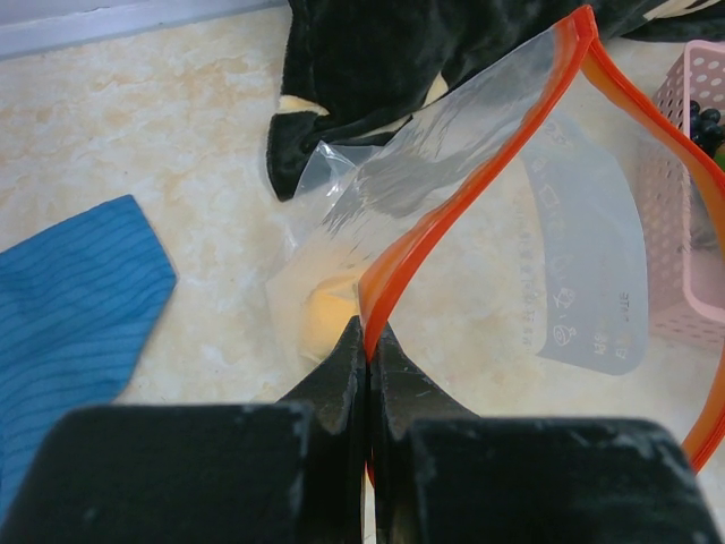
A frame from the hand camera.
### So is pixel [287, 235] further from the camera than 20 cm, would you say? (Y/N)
Y

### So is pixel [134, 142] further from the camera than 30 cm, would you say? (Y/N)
Y

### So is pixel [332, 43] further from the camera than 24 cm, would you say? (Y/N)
Y

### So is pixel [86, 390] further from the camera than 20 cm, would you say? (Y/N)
Y

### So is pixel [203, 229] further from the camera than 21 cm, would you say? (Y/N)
Y

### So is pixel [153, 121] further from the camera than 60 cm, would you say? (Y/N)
N

